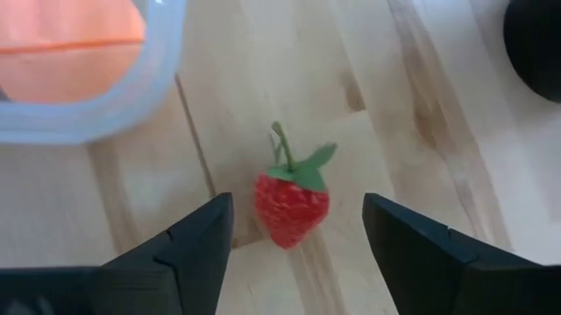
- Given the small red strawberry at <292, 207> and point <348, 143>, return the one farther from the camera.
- point <348, 143>
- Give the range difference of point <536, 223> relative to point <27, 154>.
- ~0.044 m
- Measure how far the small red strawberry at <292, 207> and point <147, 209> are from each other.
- ~0.064 m
